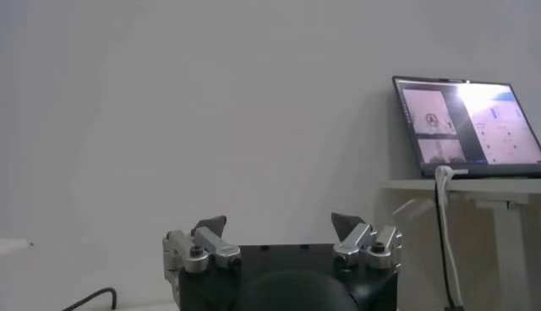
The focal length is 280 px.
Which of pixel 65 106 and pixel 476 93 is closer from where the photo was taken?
pixel 65 106

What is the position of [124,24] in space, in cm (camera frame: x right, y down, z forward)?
(-30.9, -28.4, 57.8)

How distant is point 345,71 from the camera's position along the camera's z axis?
2.257ft

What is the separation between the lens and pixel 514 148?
66.2 cm

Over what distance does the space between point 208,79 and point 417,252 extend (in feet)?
2.081

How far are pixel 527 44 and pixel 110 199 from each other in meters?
1.208

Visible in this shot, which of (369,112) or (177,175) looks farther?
(369,112)

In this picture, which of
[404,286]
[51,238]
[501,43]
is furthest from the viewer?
[501,43]

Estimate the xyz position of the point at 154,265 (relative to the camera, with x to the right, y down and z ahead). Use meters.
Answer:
(-0.235, 0.209, 0.550)

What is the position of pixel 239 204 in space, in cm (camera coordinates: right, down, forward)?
(-7.0, 9.6, 59.9)

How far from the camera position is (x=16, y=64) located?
0.525 m

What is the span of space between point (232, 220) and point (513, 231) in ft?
1.699

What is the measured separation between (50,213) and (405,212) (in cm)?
71.1

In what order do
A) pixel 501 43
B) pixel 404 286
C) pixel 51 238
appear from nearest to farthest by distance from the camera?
pixel 51 238
pixel 404 286
pixel 501 43

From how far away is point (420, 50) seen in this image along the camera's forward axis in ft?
2.448

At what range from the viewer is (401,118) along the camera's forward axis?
0.710 meters

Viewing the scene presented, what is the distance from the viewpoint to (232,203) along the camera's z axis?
23.47 inches

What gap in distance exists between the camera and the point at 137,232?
55.0 cm

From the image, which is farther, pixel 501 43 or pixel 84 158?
pixel 501 43

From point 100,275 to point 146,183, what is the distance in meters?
0.191

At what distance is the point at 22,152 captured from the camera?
0.516 meters

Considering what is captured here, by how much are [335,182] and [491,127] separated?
16.32 inches

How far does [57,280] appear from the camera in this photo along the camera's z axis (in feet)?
1.686
